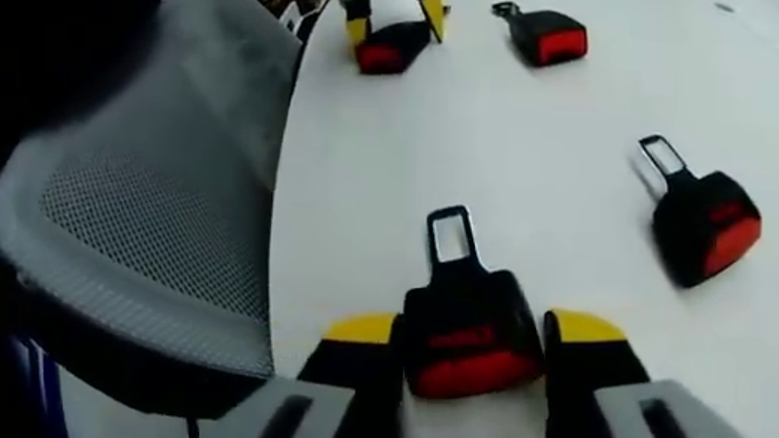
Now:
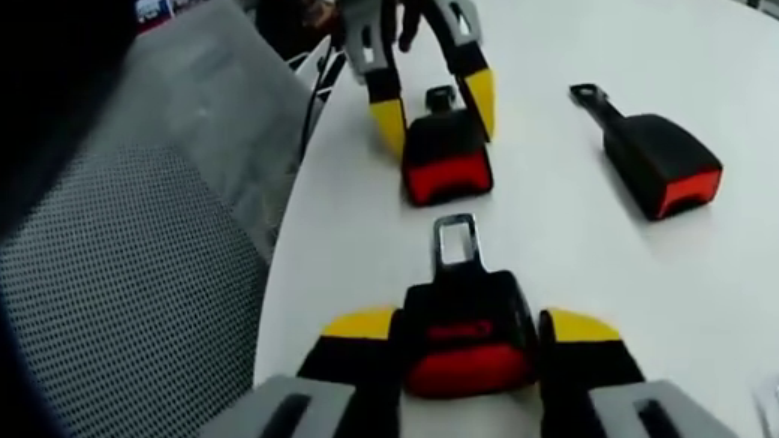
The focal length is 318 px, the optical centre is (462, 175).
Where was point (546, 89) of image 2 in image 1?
[476, 10]
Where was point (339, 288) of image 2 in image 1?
[337, 131]
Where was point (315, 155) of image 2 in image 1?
[307, 73]
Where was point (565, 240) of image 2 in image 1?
[481, 82]
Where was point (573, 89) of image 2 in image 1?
[494, 6]
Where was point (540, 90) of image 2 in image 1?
[471, 11]
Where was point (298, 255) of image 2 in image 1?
[306, 125]
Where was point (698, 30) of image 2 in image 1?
out of view
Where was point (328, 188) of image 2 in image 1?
[322, 87]
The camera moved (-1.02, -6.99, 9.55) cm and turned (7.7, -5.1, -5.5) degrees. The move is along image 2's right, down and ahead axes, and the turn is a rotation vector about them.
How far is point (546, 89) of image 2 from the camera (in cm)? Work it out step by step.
Match in image 1: (476, 10)
Lens distortion: too large to triangulate
Depth by eye ≈ 27.6 cm
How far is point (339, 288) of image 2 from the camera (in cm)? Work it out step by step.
Match in image 1: (337, 131)
Lens distortion: too large to triangulate
Depth by eye ≈ 15.1 cm
